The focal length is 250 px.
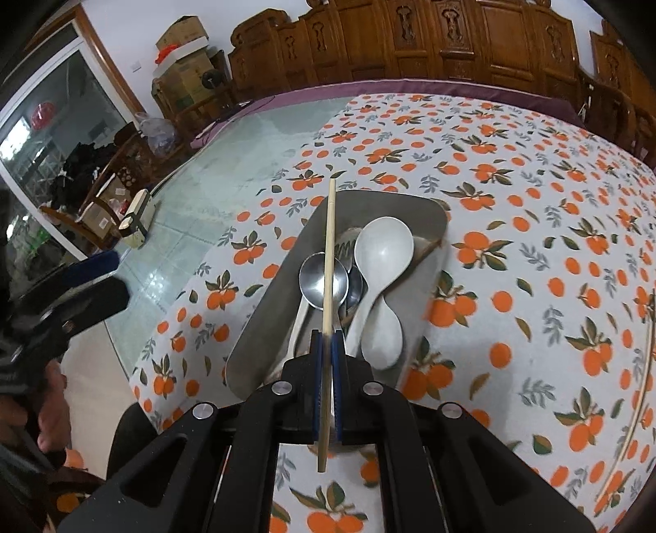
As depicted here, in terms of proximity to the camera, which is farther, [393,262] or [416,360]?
[393,262]

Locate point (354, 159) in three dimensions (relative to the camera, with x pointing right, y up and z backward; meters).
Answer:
(0.044, 0.184, -0.364)

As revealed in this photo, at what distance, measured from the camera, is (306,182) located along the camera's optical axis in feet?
1.188

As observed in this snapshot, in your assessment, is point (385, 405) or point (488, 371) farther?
point (488, 371)

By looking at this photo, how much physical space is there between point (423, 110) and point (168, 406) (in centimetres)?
65.3

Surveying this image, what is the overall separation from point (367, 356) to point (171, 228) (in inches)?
19.18

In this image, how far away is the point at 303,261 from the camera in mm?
234

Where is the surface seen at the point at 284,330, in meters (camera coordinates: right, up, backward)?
(-0.039, -0.050, -0.231)

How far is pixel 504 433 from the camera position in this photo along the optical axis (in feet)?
0.417

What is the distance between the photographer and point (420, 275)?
0.727 ft

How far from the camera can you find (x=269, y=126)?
23.78 inches

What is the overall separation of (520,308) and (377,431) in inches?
7.46

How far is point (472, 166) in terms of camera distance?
0.281m

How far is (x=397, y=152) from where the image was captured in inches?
13.51

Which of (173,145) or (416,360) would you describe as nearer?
(416,360)

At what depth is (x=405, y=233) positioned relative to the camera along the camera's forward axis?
0.210 metres

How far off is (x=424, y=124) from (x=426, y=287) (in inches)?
13.41

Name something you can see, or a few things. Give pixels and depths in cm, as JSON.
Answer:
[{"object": "steel spoon", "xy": [316, 283], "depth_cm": 21.8}, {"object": "tray", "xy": [283, 304], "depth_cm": 22.2}, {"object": "chopstick", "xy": [329, 263], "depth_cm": 14.5}]
